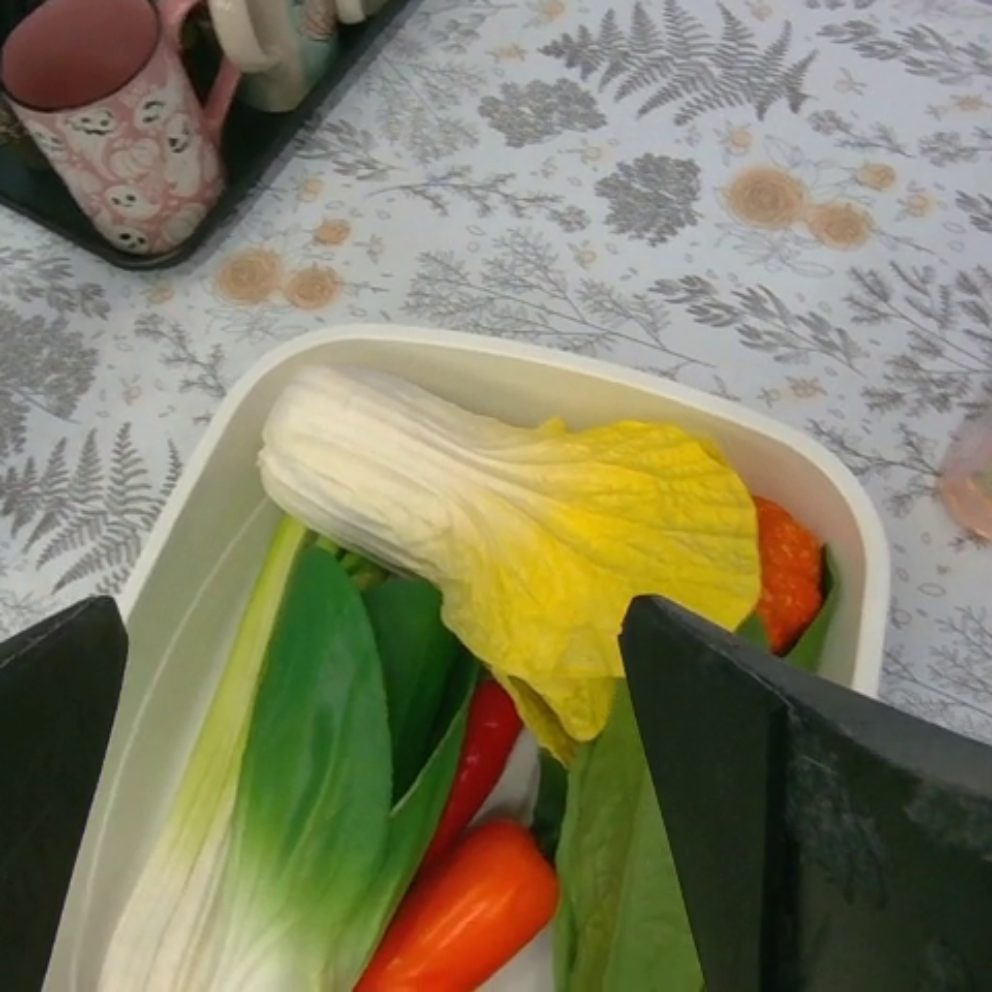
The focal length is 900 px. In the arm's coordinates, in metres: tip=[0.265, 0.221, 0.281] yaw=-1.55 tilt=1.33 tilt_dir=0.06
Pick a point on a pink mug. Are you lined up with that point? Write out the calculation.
Pink mug: pixel (96, 83)
Where the gripper would land if it went straight down: (485, 806)
Error right in the picture ≈ -0.169 m
Error up in the picture ≈ 0.339 m
Picture right, in the arm's axes = (cos(yaw), sin(yaw)) = (cos(-1.55), sin(-1.55)) = (0.021, -1.000)
Picture up, in the arm's axes = (-sin(yaw), cos(yaw)) = (1.000, 0.021)
Move = error right · picture right + error up · picture up = -0.169 · (0.021, -1.000) + 0.339 · (1.000, 0.021) = (0.335, 0.176) m
Goal = tip + move = (0.265, 0.221) + (0.335, 0.176) = (0.600, 0.397) m
Distance to move = √(0.335² + 0.176²) = 0.378 m
Lined up (within 0.02 m)? 0.378 ≥ 0.02, so no
